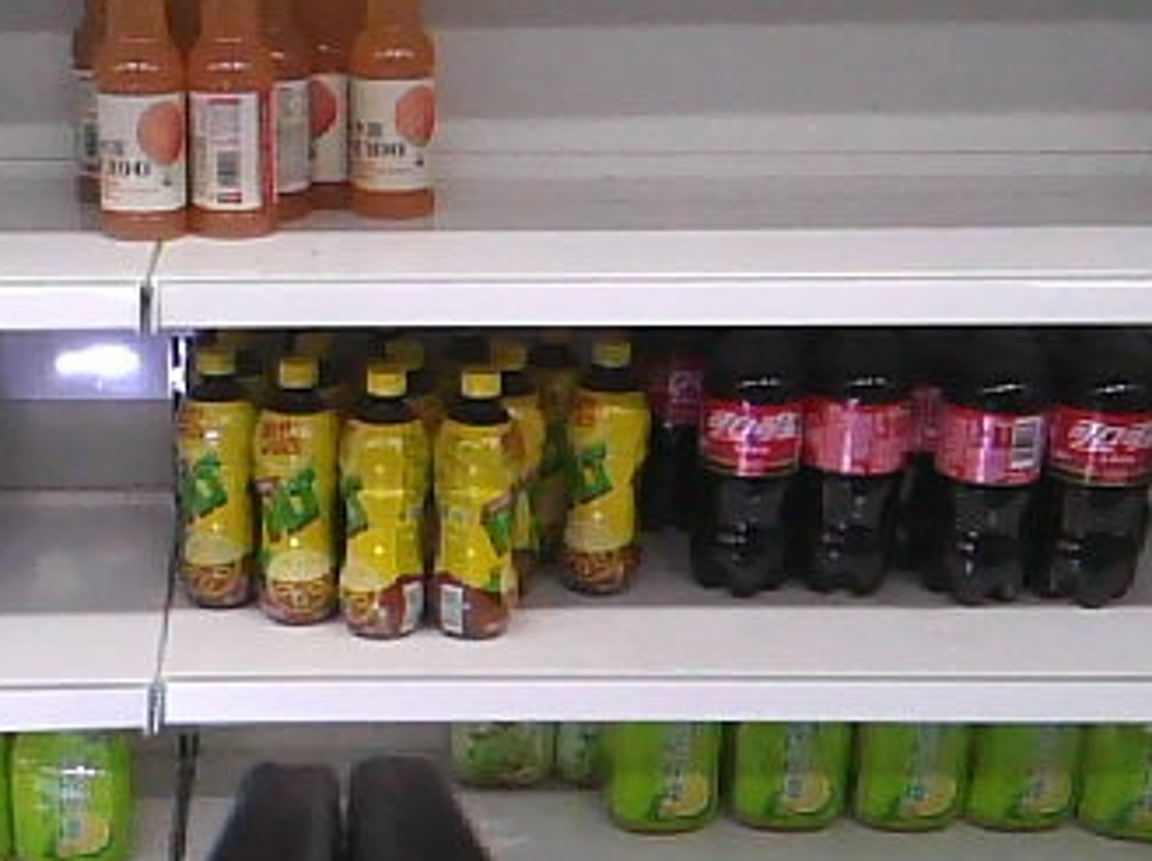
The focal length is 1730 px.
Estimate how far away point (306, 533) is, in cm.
129.8
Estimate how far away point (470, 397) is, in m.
1.250
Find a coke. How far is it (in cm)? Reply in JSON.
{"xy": [754, 404], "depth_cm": 131.8}
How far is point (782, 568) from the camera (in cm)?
138.0
